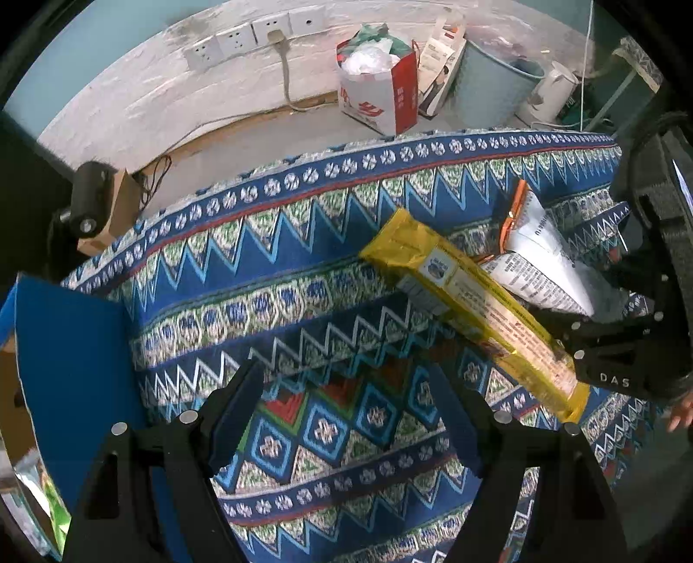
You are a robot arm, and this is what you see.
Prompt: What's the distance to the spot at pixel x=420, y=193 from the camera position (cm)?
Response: 18 cm.

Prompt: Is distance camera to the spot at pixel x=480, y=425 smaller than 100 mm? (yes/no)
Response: Yes.

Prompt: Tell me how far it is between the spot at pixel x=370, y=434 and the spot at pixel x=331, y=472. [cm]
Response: 4 cm.

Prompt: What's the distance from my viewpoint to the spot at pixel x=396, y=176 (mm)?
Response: 175 mm.

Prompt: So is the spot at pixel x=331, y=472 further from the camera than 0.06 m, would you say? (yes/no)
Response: Yes.

